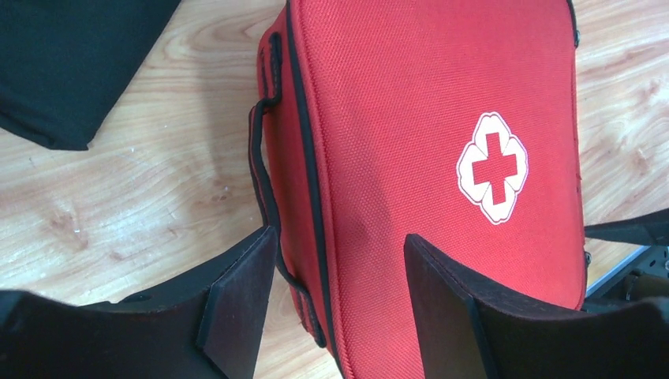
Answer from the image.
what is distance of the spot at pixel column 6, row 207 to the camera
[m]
0.193 m
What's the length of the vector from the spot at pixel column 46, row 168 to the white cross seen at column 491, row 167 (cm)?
26.1 cm
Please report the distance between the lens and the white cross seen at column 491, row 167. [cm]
19.2 cm
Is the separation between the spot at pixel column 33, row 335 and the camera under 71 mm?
yes
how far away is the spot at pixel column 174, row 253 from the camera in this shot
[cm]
23.1 cm
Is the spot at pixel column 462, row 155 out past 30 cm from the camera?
no
